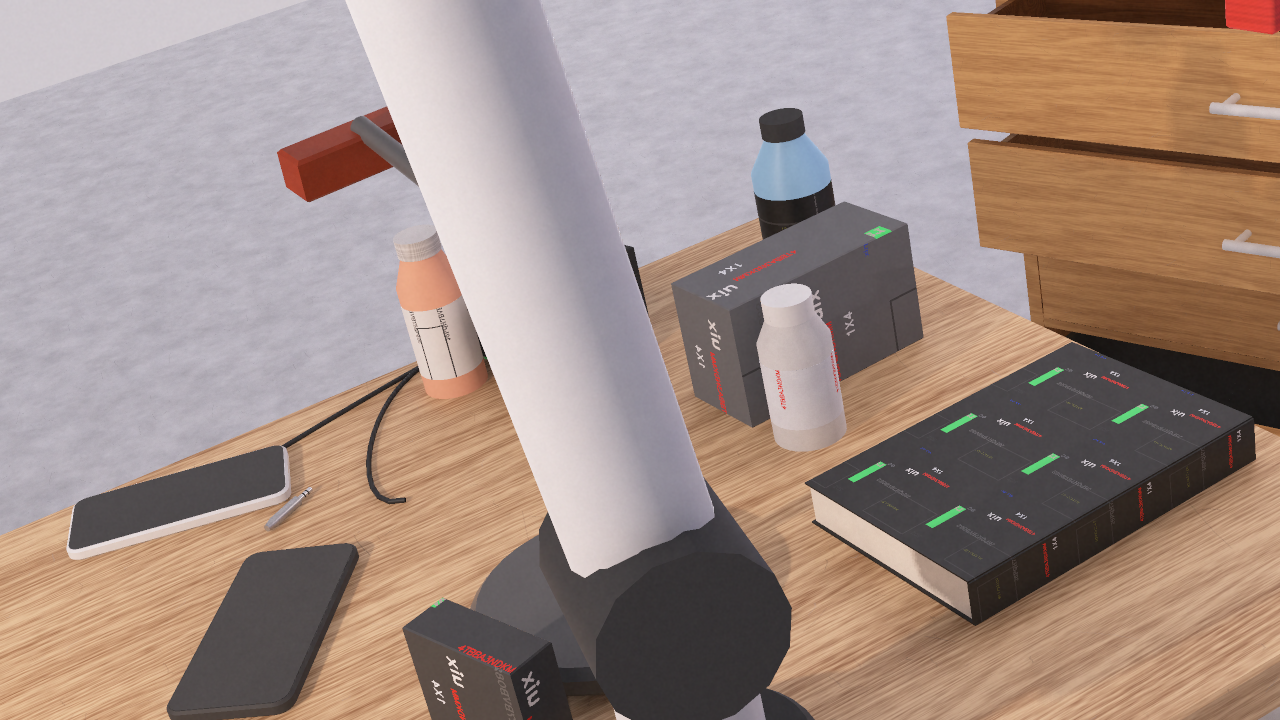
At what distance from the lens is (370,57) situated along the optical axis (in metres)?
0.619

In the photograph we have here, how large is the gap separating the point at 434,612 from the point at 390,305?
8.252ft

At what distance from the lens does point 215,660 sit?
38.52 inches

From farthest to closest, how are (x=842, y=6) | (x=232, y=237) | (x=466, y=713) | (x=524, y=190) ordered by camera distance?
(x=842, y=6) > (x=232, y=237) > (x=466, y=713) > (x=524, y=190)

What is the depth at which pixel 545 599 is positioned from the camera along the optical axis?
0.949 meters

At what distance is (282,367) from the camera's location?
319.8cm

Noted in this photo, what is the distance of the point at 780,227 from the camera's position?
4.014 feet

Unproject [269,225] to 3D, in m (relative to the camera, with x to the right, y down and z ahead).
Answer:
(-0.799, -0.290, 3.844)

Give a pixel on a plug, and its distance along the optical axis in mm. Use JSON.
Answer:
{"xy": [286, 510], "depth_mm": 1114}

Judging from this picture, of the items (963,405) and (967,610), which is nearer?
(967,610)

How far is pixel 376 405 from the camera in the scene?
1229 mm

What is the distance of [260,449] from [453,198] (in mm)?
600

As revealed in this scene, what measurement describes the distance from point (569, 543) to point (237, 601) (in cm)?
38.2

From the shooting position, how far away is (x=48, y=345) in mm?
3503

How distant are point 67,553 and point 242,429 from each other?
6.249 feet

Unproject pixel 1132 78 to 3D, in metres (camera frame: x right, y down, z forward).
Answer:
(0.486, -0.278, 1.757)

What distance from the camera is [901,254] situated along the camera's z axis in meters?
1.124

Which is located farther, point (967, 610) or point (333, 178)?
point (333, 178)
